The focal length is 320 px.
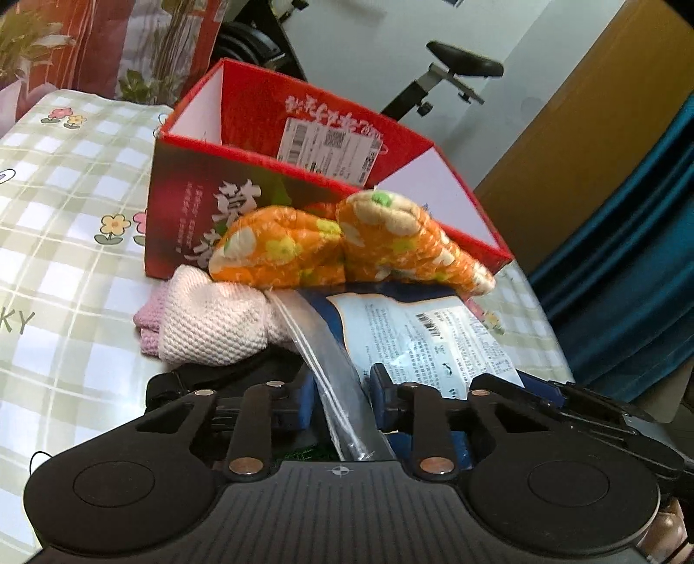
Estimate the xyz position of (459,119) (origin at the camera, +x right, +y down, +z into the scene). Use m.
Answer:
(0.481, -0.713, 1.126)

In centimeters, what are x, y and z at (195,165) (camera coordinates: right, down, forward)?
(-8.6, -7.6, 16.7)

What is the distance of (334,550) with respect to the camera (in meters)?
0.04

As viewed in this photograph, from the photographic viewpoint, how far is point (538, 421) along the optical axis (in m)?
0.07

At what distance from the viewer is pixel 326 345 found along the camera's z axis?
0.502 feet

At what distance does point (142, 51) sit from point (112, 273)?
0.62 m

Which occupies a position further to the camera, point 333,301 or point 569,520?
point 333,301

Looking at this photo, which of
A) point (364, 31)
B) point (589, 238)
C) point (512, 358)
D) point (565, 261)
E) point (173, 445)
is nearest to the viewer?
point (173, 445)

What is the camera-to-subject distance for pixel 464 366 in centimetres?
17.9

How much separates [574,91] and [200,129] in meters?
0.78

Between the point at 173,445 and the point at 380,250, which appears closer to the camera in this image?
the point at 173,445

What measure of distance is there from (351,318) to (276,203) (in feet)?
0.28

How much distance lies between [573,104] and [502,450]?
0.82 meters

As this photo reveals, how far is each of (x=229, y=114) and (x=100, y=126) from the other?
19.2 cm

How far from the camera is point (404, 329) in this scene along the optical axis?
19.4cm

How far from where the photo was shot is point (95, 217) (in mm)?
236

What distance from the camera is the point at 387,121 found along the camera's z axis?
37.6cm

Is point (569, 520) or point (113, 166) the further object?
point (113, 166)

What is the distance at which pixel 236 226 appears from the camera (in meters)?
0.19

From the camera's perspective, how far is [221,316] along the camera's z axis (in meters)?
0.18

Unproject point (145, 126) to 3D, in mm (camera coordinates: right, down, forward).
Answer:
(-273, -233, 345)

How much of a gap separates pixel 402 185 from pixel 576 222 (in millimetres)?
646

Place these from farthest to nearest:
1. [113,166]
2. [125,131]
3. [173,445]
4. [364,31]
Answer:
[364,31], [125,131], [113,166], [173,445]
